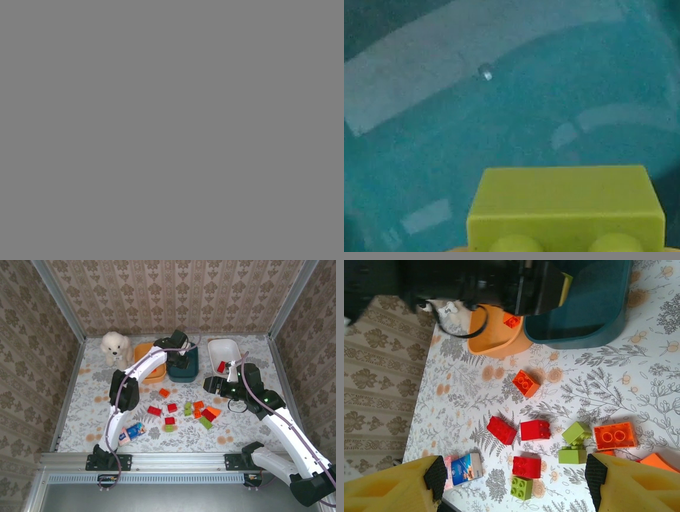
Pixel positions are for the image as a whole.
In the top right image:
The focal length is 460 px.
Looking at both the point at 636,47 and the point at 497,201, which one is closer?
the point at 497,201

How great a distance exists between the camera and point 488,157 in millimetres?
178

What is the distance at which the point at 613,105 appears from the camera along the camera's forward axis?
0.579 ft

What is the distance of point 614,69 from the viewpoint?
176 mm

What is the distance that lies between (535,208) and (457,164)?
4.15 inches

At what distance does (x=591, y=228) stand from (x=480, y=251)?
1.8 centimetres

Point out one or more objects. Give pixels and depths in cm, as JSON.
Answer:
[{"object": "dark teal tub", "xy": [470, 58], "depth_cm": 17.6}]

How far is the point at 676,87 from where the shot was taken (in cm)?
17.5

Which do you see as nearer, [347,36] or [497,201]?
[497,201]

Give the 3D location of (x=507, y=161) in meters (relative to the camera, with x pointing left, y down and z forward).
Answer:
(0.001, 0.013, 0.178)

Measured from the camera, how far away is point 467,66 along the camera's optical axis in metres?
0.18

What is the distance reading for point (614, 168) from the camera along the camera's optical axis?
0.289 feet

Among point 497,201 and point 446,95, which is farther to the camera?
point 446,95

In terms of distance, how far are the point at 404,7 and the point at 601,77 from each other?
79 millimetres

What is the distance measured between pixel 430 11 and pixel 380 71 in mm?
29

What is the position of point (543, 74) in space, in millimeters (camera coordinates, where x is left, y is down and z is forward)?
(-12, -20, 176)

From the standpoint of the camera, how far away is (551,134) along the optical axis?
0.18 m

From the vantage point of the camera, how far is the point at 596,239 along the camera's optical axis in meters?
0.07
